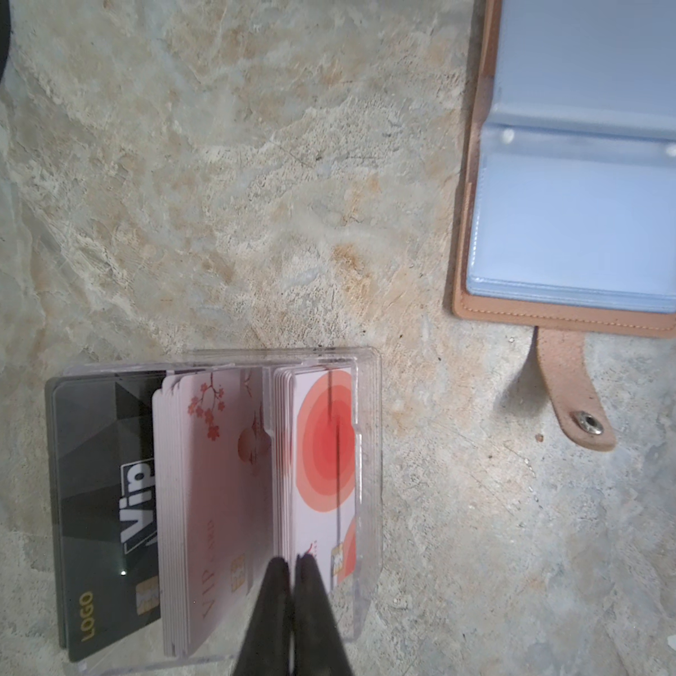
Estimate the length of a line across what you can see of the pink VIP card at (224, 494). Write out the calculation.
Real size ≈ 7.9 cm
Opposite edges: (218, 369), (231, 607)
Apparent size = √((231 − 218)² + (607 − 369)²) = 238 px
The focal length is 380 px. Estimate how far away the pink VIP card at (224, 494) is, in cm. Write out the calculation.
Distance from the camera = focal length × real size ÷ apparent size = 380 × 7.9 ÷ 238 = 12.6 cm
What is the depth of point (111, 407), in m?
0.123
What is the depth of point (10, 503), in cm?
19.1
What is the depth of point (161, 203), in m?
0.182
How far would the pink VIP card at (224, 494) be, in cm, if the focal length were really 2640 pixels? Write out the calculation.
Distance from the camera = focal length × real size ÷ apparent size = 2640 × 7.9 ÷ 238 = 87.6 cm
